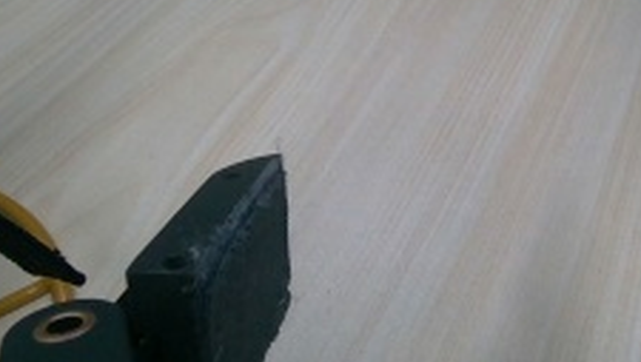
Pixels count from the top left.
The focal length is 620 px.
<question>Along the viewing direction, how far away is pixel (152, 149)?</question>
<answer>about 21.0 centimetres</answer>
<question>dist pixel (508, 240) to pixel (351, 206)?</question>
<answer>about 4.7 centimetres</answer>
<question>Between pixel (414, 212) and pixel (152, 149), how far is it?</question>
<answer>about 8.8 centimetres</answer>
